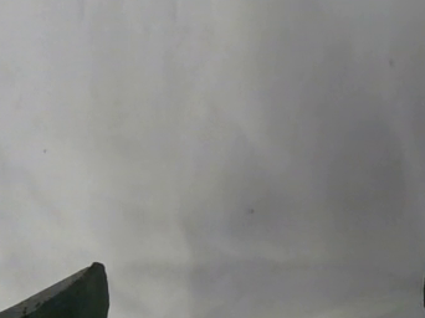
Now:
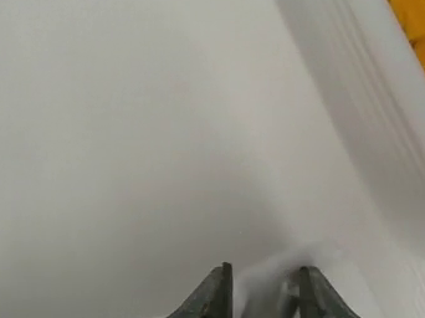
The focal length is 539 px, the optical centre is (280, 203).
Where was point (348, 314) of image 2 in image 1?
on the gripper
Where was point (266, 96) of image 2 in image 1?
out of view
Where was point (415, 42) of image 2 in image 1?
out of view
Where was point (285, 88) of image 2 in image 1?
out of view
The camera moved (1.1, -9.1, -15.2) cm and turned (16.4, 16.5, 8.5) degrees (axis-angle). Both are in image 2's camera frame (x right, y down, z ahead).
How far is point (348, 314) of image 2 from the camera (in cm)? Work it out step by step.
In image 1: it moves with the camera, so can't triangulate
Depth by eye: about 10.6 cm
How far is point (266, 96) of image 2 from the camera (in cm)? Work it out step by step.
In image 1: out of view, so can't triangulate
Depth by eye: about 32.7 cm
